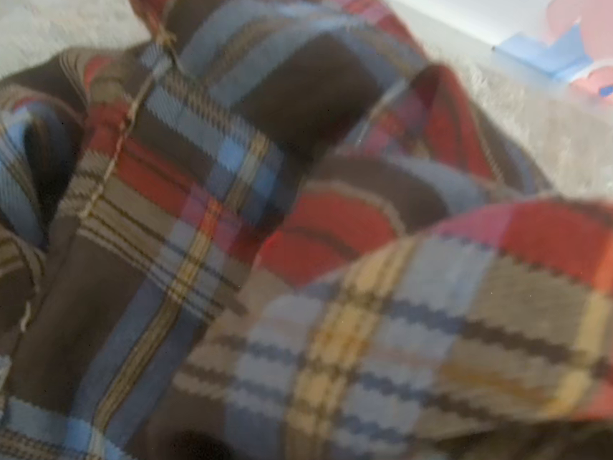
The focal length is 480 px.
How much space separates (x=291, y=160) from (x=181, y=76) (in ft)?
0.125

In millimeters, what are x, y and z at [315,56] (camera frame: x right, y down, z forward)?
(2, -43, 141)

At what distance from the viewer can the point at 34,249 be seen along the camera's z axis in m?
0.124

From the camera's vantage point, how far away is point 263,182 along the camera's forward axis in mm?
146

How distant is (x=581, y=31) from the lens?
0.302 meters

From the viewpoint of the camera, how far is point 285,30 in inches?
5.55

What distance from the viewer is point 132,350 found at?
0.119 m

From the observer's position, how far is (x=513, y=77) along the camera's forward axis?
0.965ft

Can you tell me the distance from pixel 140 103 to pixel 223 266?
4.9cm

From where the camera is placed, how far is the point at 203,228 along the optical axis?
14.2 cm

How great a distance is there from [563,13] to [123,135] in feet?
0.859

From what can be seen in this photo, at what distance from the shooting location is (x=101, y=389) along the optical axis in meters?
0.113

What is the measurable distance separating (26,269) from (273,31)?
0.290 ft

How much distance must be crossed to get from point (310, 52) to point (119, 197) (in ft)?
0.215

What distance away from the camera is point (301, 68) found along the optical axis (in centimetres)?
14.0

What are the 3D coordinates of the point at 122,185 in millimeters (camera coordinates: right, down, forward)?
(-54, -11, 139)

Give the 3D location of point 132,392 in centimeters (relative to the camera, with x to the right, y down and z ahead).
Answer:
(-4.5, 3.9, 11.6)

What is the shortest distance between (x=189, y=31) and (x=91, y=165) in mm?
44
